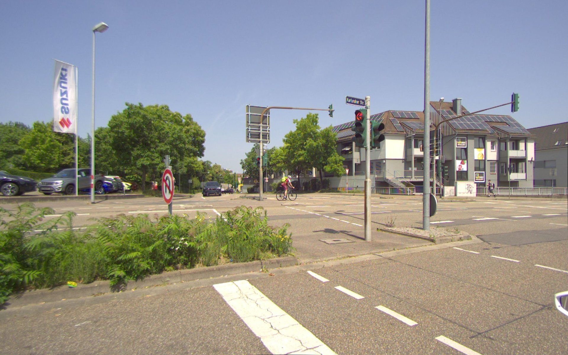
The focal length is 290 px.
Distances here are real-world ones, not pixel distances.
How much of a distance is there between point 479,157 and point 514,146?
849 cm

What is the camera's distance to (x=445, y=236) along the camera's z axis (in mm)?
7472

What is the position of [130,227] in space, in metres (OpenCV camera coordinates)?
(-2.56, 0.76, 4.79)

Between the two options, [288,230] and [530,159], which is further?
[530,159]

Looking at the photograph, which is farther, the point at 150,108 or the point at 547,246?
the point at 150,108

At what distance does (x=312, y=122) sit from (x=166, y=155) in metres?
26.7

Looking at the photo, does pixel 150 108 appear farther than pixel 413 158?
No

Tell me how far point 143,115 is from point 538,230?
25.1m

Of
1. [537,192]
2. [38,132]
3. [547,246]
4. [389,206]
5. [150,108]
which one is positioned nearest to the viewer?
[547,246]

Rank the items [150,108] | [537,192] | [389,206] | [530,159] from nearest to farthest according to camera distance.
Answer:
[389,206]
[150,108]
[537,192]
[530,159]

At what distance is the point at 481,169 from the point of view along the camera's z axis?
39.4m

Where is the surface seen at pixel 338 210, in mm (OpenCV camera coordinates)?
(2504, 1395, 13861)

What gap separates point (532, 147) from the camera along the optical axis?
52803 millimetres

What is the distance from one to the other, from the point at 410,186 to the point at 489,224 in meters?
25.6

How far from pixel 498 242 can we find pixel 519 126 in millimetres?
49163

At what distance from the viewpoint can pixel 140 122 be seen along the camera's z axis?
24592 millimetres

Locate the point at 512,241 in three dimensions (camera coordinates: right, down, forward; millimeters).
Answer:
(5854, 1525, 7519)

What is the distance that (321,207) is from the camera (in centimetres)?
1495

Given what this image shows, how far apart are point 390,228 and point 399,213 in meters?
4.87

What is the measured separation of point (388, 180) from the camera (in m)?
36.6

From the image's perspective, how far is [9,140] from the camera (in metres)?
54.5

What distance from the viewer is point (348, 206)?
52.0ft

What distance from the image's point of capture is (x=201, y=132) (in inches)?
2423
